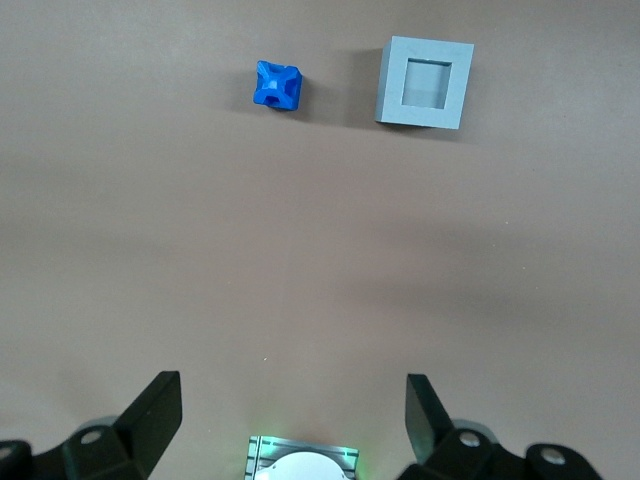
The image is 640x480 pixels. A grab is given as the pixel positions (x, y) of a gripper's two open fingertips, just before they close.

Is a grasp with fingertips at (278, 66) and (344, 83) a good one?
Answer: No

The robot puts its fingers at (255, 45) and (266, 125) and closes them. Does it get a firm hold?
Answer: Yes

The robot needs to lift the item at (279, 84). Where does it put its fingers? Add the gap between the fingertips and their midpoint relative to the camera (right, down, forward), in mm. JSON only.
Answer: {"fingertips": [[250, 82], [305, 91]], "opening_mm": 65, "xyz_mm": [-54, -179, 445]}

